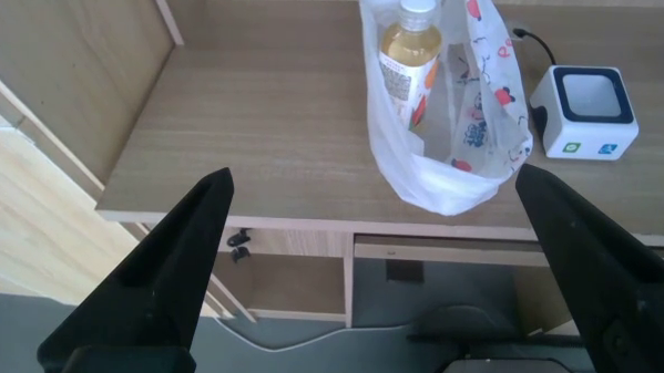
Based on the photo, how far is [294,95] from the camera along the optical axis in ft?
1.808

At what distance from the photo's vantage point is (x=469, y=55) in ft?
1.697

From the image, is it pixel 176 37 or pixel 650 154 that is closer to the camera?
pixel 650 154

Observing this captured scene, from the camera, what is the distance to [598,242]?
0.090m

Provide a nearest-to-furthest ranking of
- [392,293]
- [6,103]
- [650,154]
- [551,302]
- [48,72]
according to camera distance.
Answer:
[6,103] < [48,72] < [650,154] < [551,302] < [392,293]

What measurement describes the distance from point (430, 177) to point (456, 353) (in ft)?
2.710

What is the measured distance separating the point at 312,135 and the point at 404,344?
0.749 m

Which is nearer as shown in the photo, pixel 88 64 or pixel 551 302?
pixel 88 64

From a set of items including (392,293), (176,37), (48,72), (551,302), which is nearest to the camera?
(48,72)

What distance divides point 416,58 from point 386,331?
83.6cm

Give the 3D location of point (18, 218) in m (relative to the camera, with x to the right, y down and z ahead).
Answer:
(-0.473, 0.048, 0.557)

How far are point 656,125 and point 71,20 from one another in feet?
2.483

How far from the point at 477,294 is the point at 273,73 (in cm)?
87.2

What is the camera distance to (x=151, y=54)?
568 millimetres

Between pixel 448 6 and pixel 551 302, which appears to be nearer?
pixel 448 6

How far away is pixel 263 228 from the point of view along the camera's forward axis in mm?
480

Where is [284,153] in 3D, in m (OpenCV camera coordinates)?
(-0.064, -0.043, 0.488)

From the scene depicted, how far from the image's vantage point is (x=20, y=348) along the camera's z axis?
106.1 centimetres

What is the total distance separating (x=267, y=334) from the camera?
1.029m

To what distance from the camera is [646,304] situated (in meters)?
0.074

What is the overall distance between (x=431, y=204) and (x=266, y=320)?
2.652 ft

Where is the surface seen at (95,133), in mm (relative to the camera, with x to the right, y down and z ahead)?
(-298, -67, 467)

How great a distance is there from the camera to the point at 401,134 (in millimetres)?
378
